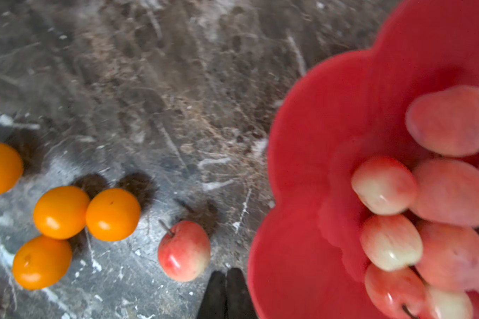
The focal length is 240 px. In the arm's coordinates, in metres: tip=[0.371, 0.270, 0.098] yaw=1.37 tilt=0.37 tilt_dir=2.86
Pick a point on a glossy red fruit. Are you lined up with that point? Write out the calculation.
Glossy red fruit: at (455, 266)
Where the gripper would land: (223, 208)
Gap right in the image ≈ 0.142 m
Gap up in the image ≈ -0.021 m
Image right, in the arm's axes = (cos(yaw), sin(yaw)) = (cos(1.37), sin(1.37)) = (0.199, 0.980)
Image up, in the arm's axes = (-sin(yaw), cos(yaw)) = (-0.980, 0.199)
Move = gap right × image right + gap up × image up = 0.142 × (0.199, 0.980) + (-0.021) × (-0.980, 0.199) = (0.049, 0.135) m
Goal = tip + move = (0.371, 0.270) + (0.049, 0.135) = (0.420, 0.405) m
Distance to move = √(0.049² + 0.135²) = 0.144 m
Lined up (within 0.02 m)? 0.144 ≥ 0.02, so no
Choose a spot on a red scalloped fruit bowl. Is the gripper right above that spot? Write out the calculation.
Red scalloped fruit bowl: at (471, 30)
Where the gripper would land: (223, 208)
Gap right in the image ≈ 0.136 m
Gap up in the image ≈ 0.109 m
Image right, in the arm's axes = (cos(yaw), sin(yaw)) = (cos(1.37), sin(1.37)) = (0.199, 0.980)
Image up, in the arm's axes = (-sin(yaw), cos(yaw)) = (-0.980, 0.199)
Move = gap right × image right + gap up × image up = 0.136 × (0.199, 0.980) + 0.109 × (-0.980, 0.199) = (-0.080, 0.155) m
Goal = tip + move = (0.371, 0.270) + (-0.080, 0.155) = (0.291, 0.425) m
Distance to move = √((-0.080)² + 0.155²) = 0.174 m
Lined up (within 0.02 m)? 0.174 ≥ 0.02, so no
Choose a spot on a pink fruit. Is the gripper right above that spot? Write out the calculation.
Pink fruit: at (452, 119)
Where the gripper would land: (223, 208)
Gap right in the image ≈ 0.132 m
Gap up in the image ≈ 0.064 m
Image right, in the arm's axes = (cos(yaw), sin(yaw)) = (cos(1.37), sin(1.37)) = (0.199, 0.980)
Image up, in the arm's axes = (-sin(yaw), cos(yaw)) = (-0.980, 0.199)
Move = gap right × image right + gap up × image up = 0.132 × (0.199, 0.980) + 0.064 × (-0.980, 0.199) = (-0.036, 0.142) m
Goal = tip + move = (0.371, 0.270) + (-0.036, 0.142) = (0.335, 0.412) m
Distance to move = √((-0.036)² + 0.142²) = 0.146 m
Lined up (within 0.02 m)? 0.146 ≥ 0.02, so no
